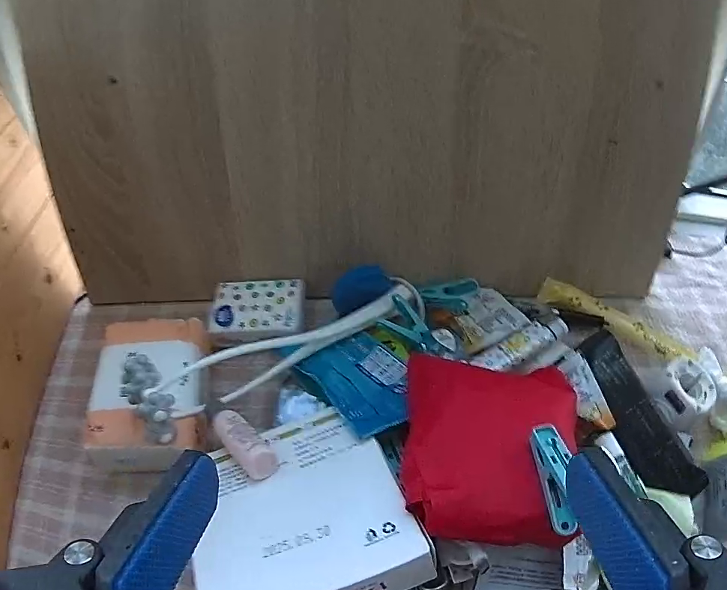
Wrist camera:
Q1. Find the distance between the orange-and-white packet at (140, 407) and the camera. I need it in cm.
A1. roughly 23.5cm

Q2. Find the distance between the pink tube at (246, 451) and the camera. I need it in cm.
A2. roughly 24.0cm

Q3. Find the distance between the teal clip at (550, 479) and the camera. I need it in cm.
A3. roughly 19.4cm

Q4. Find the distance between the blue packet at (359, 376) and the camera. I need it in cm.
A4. roughly 30.1cm

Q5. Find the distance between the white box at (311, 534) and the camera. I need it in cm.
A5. roughly 20.8cm

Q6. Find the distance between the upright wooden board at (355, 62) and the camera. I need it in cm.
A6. roughly 28.1cm

